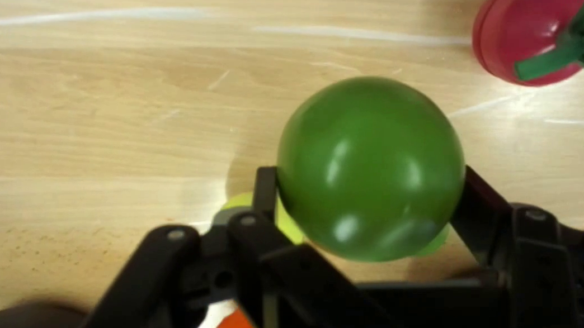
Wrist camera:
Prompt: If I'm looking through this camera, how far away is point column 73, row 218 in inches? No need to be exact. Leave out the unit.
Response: 12

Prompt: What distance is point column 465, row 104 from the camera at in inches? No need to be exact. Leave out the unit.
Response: 10

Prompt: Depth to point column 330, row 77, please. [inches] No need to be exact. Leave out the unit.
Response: 10

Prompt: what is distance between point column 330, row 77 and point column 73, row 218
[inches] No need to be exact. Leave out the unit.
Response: 8

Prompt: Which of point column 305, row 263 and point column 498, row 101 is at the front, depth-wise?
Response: point column 305, row 263

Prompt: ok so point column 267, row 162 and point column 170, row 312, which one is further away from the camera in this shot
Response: point column 267, row 162

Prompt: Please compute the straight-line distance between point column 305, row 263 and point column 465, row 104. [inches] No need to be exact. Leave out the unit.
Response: 8

